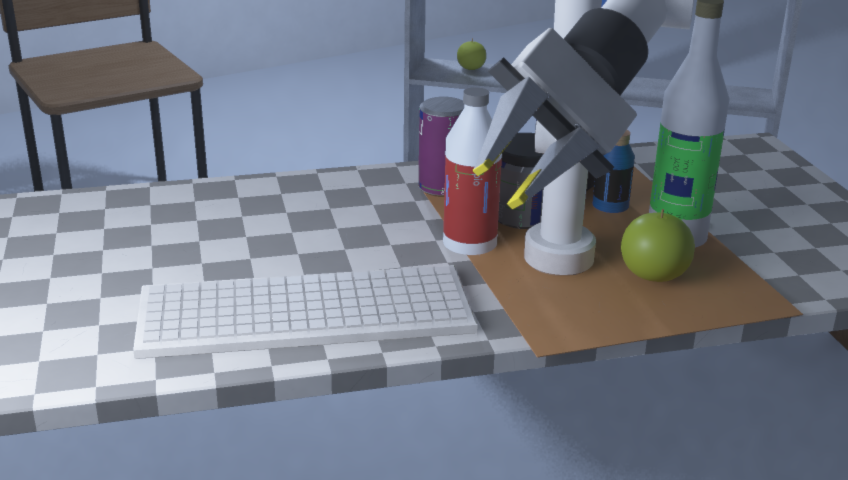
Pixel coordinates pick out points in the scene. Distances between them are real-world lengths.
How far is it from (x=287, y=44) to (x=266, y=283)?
131.84 inches

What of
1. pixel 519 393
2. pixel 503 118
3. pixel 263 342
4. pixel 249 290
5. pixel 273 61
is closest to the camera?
pixel 503 118

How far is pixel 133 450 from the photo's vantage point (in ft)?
7.369

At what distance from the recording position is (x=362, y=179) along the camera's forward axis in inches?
58.77

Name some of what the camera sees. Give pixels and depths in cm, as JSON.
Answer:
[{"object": "keyboard", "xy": [301, 311], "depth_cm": 115.1}]

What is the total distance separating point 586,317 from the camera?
46.46 inches

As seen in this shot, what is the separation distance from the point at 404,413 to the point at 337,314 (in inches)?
49.81

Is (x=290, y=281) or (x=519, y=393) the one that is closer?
(x=290, y=281)

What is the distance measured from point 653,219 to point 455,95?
9.807ft

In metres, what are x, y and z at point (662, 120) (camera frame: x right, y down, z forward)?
(0.286, -0.143, 1.283)

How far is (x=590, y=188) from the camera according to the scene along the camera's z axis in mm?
1462

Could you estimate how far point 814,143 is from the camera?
149.39 inches

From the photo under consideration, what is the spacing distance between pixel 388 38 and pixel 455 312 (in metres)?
3.646

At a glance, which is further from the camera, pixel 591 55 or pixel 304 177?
pixel 304 177

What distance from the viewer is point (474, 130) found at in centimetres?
123.7

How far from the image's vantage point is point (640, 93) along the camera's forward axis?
2472 millimetres

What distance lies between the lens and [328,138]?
3.759 metres

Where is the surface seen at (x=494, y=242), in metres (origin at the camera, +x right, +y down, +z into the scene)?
(0.087, 0.003, 1.313)
